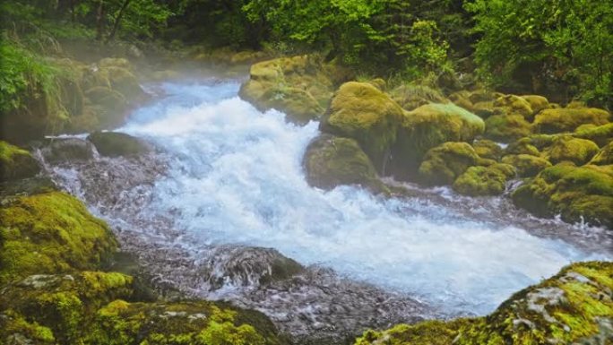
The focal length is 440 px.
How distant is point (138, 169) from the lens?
31.3 feet

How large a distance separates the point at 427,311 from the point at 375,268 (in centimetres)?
135

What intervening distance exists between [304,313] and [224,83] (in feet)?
55.1

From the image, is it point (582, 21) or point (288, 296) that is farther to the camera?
point (582, 21)

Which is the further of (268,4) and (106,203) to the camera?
(268,4)

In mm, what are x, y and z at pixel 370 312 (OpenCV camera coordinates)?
(818, 1784, 5605)

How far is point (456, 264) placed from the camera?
7.31 meters

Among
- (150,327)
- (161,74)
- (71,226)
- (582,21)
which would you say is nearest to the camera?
(150,327)

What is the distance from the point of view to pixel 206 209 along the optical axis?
28.8ft

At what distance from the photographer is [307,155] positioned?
11.4 meters

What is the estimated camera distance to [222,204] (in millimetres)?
9172

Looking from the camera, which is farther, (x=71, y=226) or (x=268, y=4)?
(x=268, y=4)

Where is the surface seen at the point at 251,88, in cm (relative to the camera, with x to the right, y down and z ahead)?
(-197, -300, 1567)

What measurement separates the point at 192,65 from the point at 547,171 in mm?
20282

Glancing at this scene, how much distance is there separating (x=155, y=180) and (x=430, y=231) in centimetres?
585

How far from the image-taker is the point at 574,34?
1470cm

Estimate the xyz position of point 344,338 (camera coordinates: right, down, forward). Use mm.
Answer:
(429, 1868, 4949)

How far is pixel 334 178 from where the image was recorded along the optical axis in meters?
10.8

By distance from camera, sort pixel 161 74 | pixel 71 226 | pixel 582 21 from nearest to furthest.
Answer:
pixel 71 226 < pixel 582 21 < pixel 161 74

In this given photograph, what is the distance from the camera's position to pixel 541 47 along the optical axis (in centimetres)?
1708

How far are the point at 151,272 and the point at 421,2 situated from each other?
17840 mm

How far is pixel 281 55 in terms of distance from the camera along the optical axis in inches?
892

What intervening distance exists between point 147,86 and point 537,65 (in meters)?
16.2
